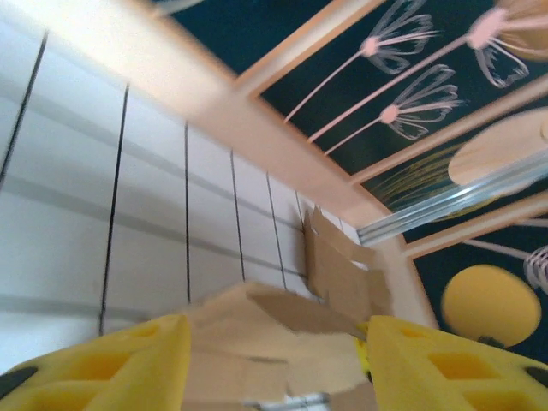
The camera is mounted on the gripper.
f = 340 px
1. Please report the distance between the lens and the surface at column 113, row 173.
Roughly 37.9 cm.
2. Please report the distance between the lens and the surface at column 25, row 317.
Roughly 25.8 cm.
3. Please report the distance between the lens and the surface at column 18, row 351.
Roughly 24.6 cm.
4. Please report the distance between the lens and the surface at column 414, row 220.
Roughly 88.4 cm.
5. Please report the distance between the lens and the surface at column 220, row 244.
Roughly 47.2 cm.
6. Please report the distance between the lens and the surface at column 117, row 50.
Roughly 41.0 cm.
